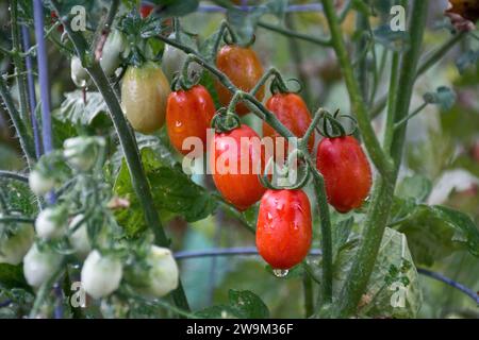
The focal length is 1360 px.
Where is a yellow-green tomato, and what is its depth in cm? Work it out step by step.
Position in the image: (145, 97)
Edges: (144, 64), (146, 133)
Size in pixels = √((146 - 144)² + (133 - 64)²) = 69 px
Real size ≈ 4.4 cm
Distance from the camera = focal length × real size / size in pixels = 1360 × 4.4 / 69 = 86.7 cm
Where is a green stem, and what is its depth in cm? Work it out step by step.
Position in the image: (324, 236)
Edges: (310, 159), (328, 303)
Size in pixels = √((328 - 310)² + (303 - 159)²) = 145 px
Real size ≈ 8.8 cm
Distance from the camera = focal length × real size / size in pixels = 1360 × 8.8 / 145 = 82.5 cm
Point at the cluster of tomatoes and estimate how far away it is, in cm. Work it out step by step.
Position in the image: (248, 187)
Edges: (131, 68), (348, 210)
Size in pixels = √((348 - 131)² + (210 - 68)²) = 259 px
Real size ≈ 16.3 cm
Distance from the camera = focal length × real size / size in pixels = 1360 × 16.3 / 259 = 85.6 cm
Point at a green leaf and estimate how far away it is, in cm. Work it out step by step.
Position in the image: (163, 193)
Edges: (114, 188), (216, 201)
Size in pixels = √((216 - 114)² + (201 - 188)²) = 103 px
Real size ≈ 7.1 cm
Distance from the camera = focal length × real size / size in pixels = 1360 × 7.1 / 103 = 93.7 cm
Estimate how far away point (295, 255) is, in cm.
79.8
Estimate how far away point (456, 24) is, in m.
0.961
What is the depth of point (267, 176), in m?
0.817
